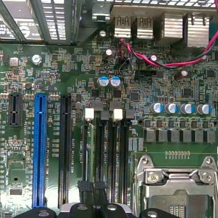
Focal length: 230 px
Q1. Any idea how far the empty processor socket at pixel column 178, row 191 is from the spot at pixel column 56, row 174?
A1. ~10.3 cm

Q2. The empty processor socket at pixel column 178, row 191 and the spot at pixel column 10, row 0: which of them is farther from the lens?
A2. the empty processor socket at pixel column 178, row 191

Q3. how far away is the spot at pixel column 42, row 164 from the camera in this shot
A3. ~18.4 cm

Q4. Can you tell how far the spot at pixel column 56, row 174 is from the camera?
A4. ~19.0 cm

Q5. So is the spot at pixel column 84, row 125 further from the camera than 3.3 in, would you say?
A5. yes

